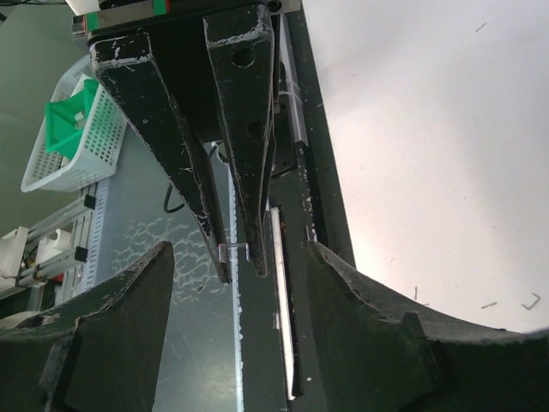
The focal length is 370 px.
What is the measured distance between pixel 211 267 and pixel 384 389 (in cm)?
47.2

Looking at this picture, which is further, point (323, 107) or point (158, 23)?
point (323, 107)

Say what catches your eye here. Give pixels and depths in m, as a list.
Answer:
- white basket (78, 136): 0.723 m

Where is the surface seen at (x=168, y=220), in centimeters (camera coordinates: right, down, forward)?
(-18.0, 2.4, 61.4)

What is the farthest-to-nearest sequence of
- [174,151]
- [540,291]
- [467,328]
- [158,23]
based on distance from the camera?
[540,291], [174,151], [158,23], [467,328]

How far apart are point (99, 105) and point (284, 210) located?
48.8 centimetres

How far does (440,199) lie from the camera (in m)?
0.390

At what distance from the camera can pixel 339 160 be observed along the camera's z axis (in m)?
0.476

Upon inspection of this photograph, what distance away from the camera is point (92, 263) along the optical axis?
69.7 centimetres

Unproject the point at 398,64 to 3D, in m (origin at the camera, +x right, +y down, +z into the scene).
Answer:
(0.155, -0.178, 0.479)

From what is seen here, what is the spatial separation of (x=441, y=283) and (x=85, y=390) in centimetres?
35.7

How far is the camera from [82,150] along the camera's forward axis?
0.677 meters

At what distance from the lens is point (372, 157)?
451mm

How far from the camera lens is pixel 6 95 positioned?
1.218m

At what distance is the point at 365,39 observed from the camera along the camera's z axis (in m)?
0.523

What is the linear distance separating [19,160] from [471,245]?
5.212 feet

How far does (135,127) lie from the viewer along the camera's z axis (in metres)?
0.134

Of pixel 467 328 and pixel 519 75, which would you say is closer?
pixel 467 328
